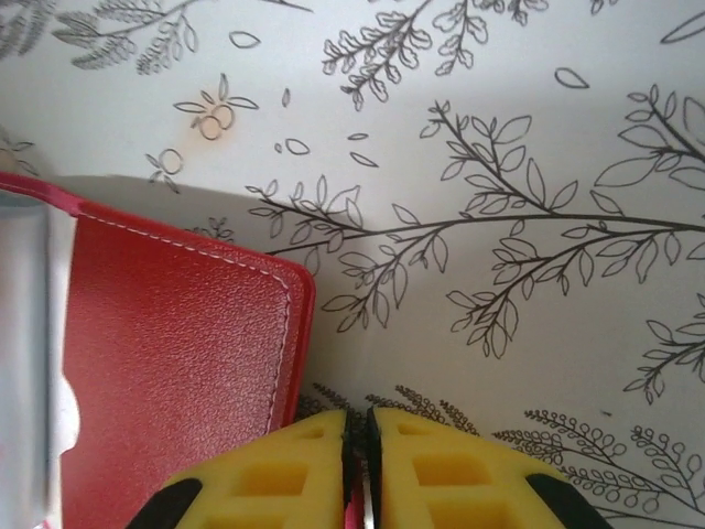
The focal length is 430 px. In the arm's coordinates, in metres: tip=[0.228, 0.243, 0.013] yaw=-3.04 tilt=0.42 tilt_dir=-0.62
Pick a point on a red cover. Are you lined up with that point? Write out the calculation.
Red cover: pixel (187, 324)
Going straight down, the gripper lands at: (361, 427)
Error right in the picture: about -0.033 m
Error up in the picture: about 0.024 m
Picture right, in the arm's axes = (cos(yaw), sin(yaw)) = (cos(-3.04), sin(-3.04)) = (-0.995, -0.101)
Picture up, in the arm's axes = (-sin(yaw), cos(yaw)) = (0.101, -0.995)
Move = error right * picture right + error up * picture up = -0.033 * (-0.995, -0.101) + 0.024 * (0.101, -0.995) = (0.035, -0.021) m
Goal = tip + move = (0.228, 0.243) + (0.035, -0.021) = (0.263, 0.222) m
Length of the move = sqrt(0.035^2 + (-0.021)^2) = 0.041 m
Lined up (within 0.02 m)? 0.041 >= 0.02, so no
